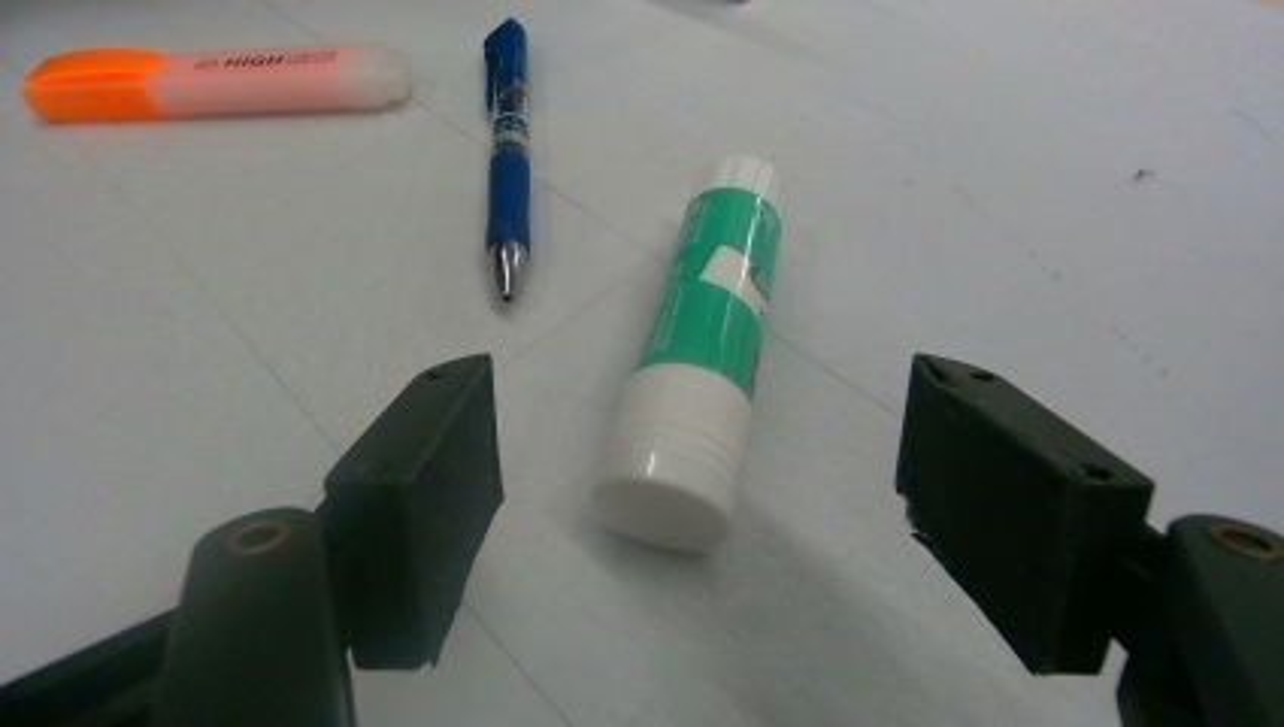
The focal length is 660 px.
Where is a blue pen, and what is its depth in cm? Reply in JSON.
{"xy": [507, 40], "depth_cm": 23.4}
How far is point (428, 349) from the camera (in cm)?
15.8
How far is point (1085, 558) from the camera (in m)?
0.067
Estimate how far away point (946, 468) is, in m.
0.087
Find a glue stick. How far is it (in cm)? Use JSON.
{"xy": [679, 431], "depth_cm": 11.5}
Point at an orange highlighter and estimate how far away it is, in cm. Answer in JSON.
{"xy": [104, 83], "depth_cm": 21.1}
